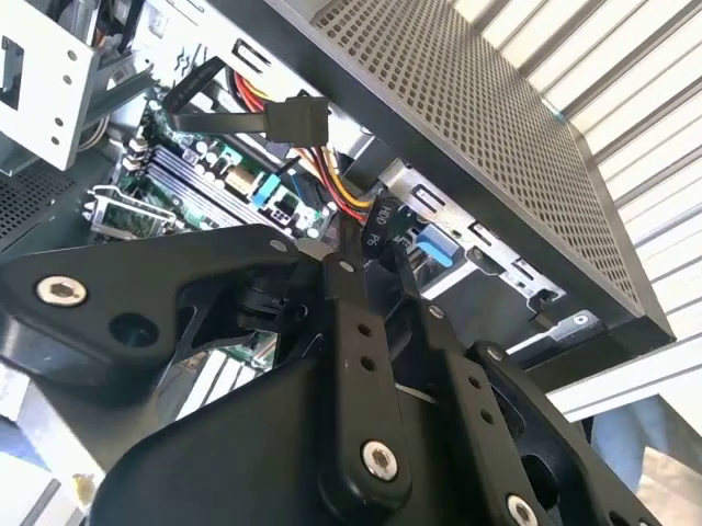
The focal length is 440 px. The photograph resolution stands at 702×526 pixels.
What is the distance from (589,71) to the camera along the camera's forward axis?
261mm

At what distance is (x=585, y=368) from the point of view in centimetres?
17.5

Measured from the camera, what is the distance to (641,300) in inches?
6.23

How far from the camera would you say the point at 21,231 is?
0.296 m

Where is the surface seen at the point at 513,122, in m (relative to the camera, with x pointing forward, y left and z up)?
(0.191, -0.072, 0.062)

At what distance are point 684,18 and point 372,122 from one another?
0.737 ft

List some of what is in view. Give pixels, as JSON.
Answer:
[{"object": "black cable plug", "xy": [378, 224]}]

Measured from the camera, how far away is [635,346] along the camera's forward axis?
16.1cm

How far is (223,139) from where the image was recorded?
1.081ft

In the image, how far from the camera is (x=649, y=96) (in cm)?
26.2

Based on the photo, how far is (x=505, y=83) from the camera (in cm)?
22.7

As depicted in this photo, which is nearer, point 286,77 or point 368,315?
point 368,315

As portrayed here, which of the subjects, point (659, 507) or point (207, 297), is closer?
point (207, 297)

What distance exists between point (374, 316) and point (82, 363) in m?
0.058

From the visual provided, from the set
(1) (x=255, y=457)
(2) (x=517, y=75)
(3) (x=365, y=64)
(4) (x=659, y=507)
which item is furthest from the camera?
(4) (x=659, y=507)

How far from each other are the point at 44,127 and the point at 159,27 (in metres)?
0.105

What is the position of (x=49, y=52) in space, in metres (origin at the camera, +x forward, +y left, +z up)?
(0.146, 0.102, 0.071)

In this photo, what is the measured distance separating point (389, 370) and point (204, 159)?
29.2 centimetres
